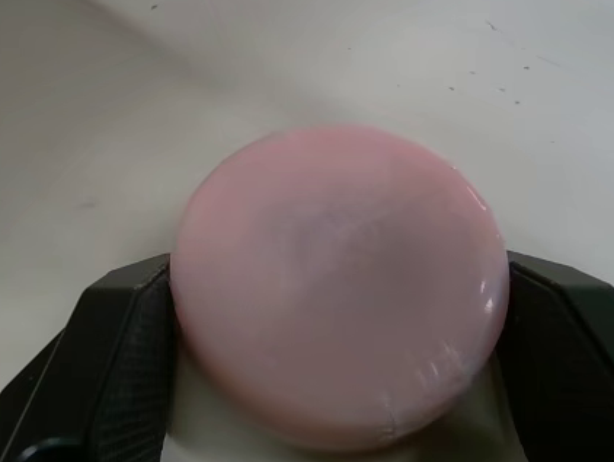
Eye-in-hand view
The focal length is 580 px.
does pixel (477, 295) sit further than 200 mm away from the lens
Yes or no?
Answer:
no
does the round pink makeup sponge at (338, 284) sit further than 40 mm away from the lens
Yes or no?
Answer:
yes
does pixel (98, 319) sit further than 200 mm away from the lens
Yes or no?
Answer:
no
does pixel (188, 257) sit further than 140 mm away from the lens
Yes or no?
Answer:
no
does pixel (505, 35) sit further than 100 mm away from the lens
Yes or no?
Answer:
yes
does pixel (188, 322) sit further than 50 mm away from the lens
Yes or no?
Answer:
yes
